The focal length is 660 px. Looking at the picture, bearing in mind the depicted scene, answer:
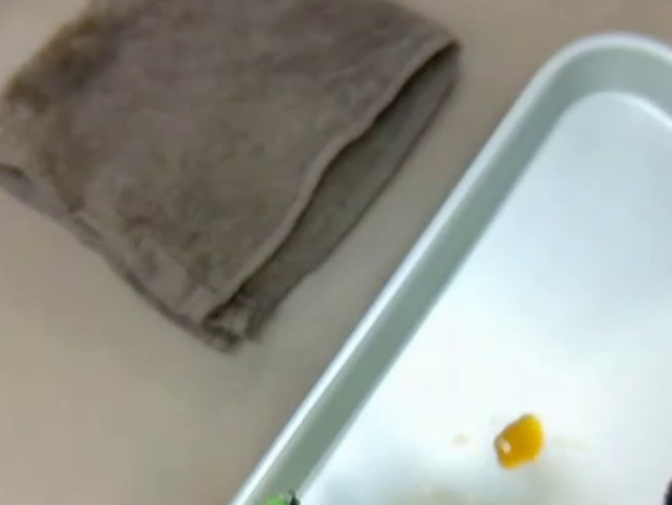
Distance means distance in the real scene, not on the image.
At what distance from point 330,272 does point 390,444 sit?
71 mm

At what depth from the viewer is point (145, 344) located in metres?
0.256

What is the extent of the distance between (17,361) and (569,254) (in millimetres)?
235

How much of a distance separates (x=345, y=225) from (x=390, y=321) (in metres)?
0.045

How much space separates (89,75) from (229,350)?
0.425 ft

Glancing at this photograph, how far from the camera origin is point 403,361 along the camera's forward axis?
0.815 feet

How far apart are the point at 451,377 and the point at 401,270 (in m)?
0.049

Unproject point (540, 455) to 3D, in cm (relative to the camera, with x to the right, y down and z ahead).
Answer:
(7.9, 7.7, 23.7)

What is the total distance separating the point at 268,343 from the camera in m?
0.253

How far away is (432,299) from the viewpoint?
251mm

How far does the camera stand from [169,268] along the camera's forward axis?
23.9cm

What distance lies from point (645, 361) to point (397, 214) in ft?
0.382

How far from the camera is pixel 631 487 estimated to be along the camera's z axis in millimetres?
231

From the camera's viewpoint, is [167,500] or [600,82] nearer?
[167,500]

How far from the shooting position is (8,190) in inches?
10.90

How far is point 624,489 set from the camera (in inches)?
9.11

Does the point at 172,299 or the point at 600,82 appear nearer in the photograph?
the point at 172,299

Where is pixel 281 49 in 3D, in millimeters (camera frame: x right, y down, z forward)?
(-22, -83, 263)

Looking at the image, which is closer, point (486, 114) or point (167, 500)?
point (167, 500)

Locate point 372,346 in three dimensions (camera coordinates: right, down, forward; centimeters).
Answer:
(1.3, 3.3, 23.4)

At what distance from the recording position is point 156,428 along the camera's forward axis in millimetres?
248
